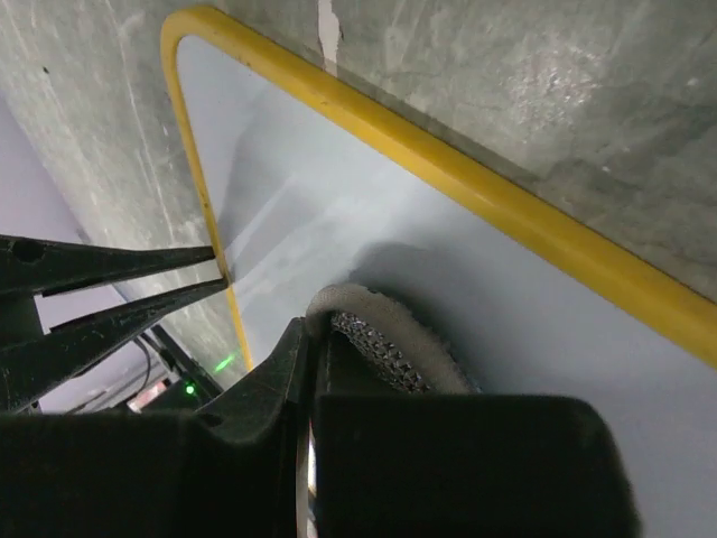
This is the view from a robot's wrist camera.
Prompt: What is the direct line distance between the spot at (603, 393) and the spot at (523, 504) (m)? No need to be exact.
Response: 0.07 m.

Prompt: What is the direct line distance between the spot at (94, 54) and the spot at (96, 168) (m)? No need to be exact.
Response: 0.14 m.

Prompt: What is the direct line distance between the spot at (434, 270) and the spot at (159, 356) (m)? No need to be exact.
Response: 0.52 m.

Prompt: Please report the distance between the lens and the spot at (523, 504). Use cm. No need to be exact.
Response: 3 cm.

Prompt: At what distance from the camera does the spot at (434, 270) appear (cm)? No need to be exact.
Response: 11 cm.

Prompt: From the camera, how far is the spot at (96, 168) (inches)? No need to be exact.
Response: 13 in.

